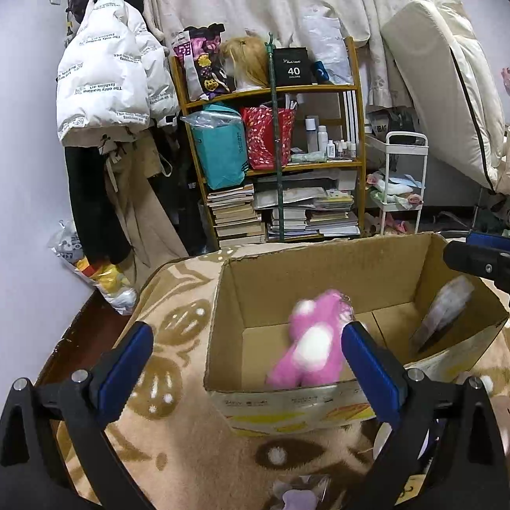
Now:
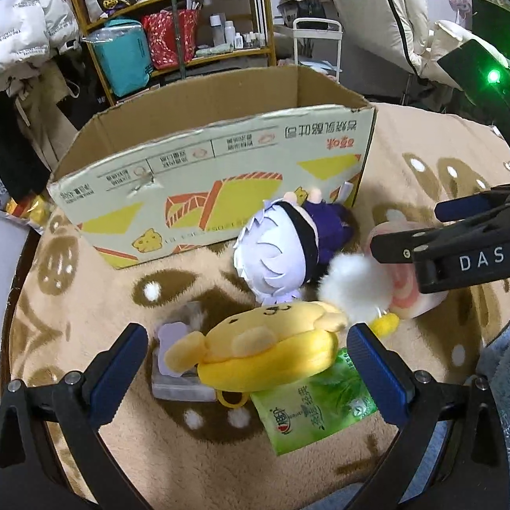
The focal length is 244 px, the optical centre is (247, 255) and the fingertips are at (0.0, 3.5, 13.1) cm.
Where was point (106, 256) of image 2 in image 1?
[240, 431]
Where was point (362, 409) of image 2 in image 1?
out of view
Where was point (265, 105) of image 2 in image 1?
[396, 277]
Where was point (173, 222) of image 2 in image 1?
[326, 418]
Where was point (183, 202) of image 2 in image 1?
[346, 408]
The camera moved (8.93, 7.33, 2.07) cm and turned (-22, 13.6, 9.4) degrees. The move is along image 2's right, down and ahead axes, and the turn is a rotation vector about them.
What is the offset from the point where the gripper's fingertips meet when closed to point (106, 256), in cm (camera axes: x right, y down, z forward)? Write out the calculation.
In image 1: (240, 431)
Lens distortion: too large to triangulate
Depth by eye: about 19.1 cm
Right of the camera: about -12.6 cm
Down from the camera: about 0.0 cm
Offset = (right, down, depth) - fingertips = (-12.6, 0.0, 19.1) - (0.0, 3.5, 13.1) = (-12.6, -3.5, 6.0) cm
Between the fingers? no
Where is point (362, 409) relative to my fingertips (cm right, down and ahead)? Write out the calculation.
In image 1: out of view, so can't triangulate
Depth by eye: about 12.0 cm
Right of the camera: about 7.3 cm
Down from the camera: about 9.8 cm
Offset = (right, down, depth) - fingertips = (7.3, 9.8, 12.0) - (0.0, 3.5, 13.1) = (7.3, 6.3, -1.1) cm
Between the fingers? no
